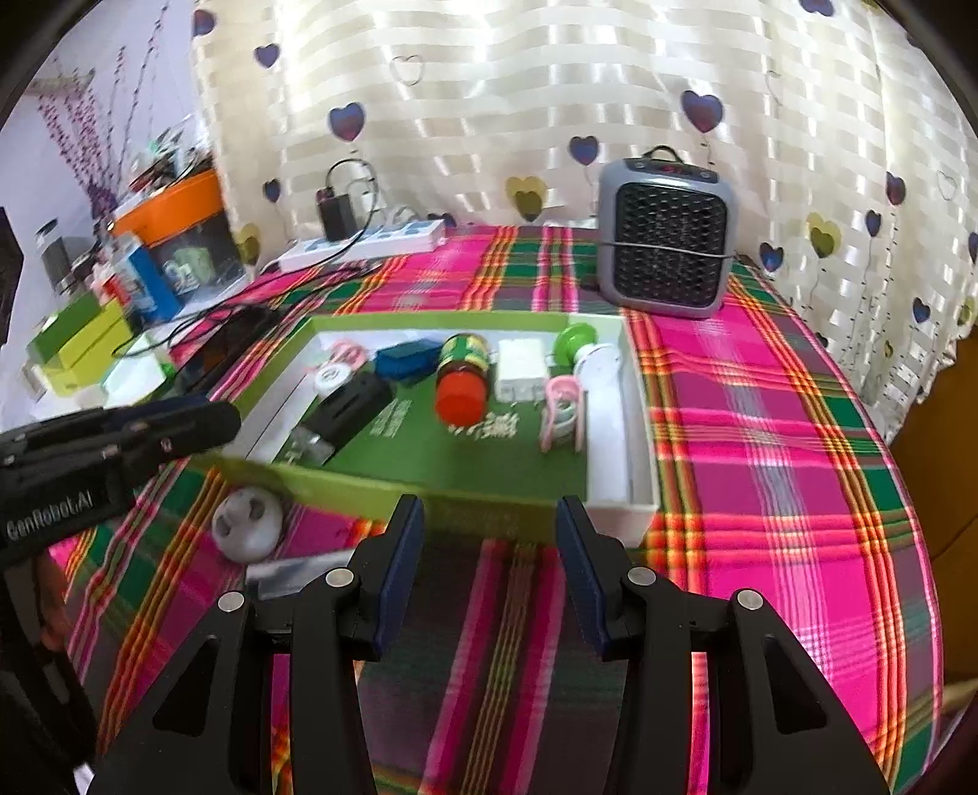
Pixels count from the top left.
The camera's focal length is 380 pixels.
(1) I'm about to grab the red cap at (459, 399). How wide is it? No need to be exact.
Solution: About 0.03 metres
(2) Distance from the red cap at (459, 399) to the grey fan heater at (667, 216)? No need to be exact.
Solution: About 0.21 metres
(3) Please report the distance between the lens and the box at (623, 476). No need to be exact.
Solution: About 0.18 metres
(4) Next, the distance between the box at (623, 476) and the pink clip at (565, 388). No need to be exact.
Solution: About 0.06 metres
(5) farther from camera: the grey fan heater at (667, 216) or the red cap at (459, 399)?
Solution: The grey fan heater
